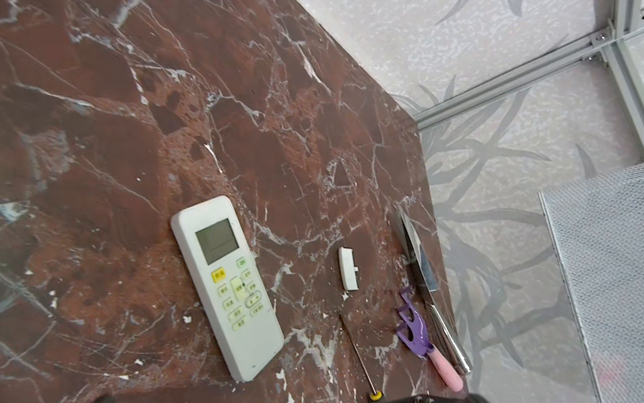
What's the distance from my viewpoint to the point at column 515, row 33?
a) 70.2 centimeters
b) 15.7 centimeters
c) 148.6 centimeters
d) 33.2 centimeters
a)

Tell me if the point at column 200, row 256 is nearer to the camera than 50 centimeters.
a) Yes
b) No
a)

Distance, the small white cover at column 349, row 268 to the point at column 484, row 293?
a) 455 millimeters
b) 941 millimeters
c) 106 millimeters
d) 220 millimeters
a)

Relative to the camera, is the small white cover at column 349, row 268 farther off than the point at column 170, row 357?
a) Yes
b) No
a)

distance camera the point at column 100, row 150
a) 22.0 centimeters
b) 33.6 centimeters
a)

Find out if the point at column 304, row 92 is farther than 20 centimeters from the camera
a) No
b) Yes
b)

